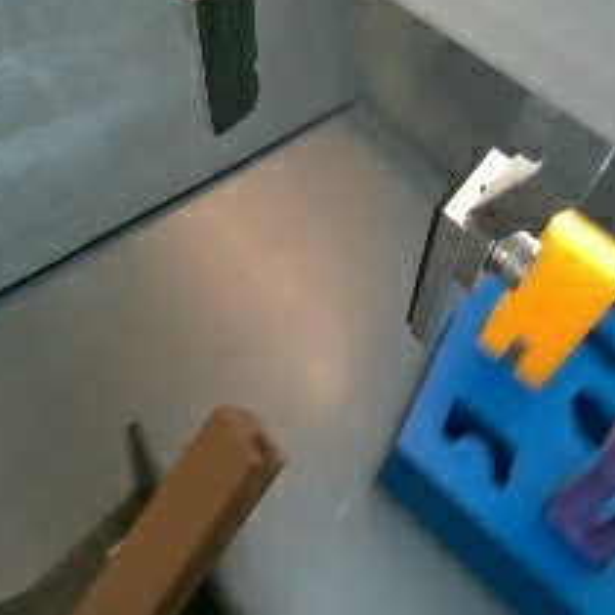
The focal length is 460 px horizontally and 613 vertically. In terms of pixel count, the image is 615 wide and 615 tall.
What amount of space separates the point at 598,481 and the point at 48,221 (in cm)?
41.7

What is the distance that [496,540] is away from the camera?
0.986 ft

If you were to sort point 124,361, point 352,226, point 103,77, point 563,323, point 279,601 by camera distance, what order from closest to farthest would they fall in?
point 279,601
point 563,323
point 124,361
point 103,77
point 352,226

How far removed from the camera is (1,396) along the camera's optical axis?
31.9cm

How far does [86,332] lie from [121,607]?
0.199m

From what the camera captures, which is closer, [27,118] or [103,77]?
[27,118]

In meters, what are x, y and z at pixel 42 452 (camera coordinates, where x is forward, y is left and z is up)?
(0.308, 0.180, -0.074)

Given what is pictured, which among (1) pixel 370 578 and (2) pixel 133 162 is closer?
(1) pixel 370 578

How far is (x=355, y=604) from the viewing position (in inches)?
12.15

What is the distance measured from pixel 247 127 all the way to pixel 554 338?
1.081ft

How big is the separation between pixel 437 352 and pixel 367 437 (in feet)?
0.246

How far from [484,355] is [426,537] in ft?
0.378

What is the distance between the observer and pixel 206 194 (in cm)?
45.4

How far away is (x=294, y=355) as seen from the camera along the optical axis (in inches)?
15.31

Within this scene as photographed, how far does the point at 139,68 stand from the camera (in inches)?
16.17

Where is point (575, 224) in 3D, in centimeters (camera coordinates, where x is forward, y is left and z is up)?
(30.2, -17.7, 4.2)

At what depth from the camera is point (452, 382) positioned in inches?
13.68

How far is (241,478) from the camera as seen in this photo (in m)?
0.199

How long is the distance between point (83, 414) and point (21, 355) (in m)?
0.061

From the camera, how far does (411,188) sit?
1.730 ft

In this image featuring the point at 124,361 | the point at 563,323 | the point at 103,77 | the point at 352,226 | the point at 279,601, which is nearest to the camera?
the point at 279,601

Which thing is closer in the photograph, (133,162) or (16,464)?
(16,464)

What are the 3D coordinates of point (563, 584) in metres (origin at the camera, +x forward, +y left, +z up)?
(0.293, -0.162, -0.131)
